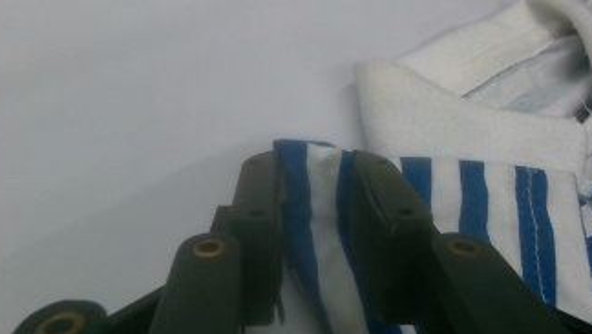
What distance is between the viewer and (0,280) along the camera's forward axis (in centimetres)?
8.8

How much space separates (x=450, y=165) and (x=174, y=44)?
0.098 metres

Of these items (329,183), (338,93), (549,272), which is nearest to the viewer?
(329,183)

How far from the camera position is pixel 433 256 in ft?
0.223

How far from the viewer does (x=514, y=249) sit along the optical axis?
116 millimetres

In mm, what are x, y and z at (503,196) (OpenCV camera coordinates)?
(62, 9, 121)

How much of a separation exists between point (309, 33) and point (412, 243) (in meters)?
0.104

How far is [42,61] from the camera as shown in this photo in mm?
118

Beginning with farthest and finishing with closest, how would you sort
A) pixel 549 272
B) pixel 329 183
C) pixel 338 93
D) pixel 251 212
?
pixel 338 93
pixel 549 272
pixel 329 183
pixel 251 212

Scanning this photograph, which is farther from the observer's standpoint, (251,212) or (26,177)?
(26,177)

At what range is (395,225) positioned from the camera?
0.071 meters

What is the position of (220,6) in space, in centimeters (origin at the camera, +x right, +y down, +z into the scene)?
(-2.9, -6.1, 14.8)

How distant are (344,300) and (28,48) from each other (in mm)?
119

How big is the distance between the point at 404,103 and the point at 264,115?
0.145ft

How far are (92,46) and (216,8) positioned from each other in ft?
0.155

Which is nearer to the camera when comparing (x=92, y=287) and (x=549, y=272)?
(x=92, y=287)

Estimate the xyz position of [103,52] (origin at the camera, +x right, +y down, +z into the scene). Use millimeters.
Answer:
(-63, -37, 125)

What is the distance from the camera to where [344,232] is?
3.57 inches

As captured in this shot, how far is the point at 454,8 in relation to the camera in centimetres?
18.3

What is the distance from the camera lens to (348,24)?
6.31 inches

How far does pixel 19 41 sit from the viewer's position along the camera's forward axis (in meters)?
0.119

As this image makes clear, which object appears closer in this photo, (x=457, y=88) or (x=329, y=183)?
(x=329, y=183)

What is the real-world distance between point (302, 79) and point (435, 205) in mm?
65
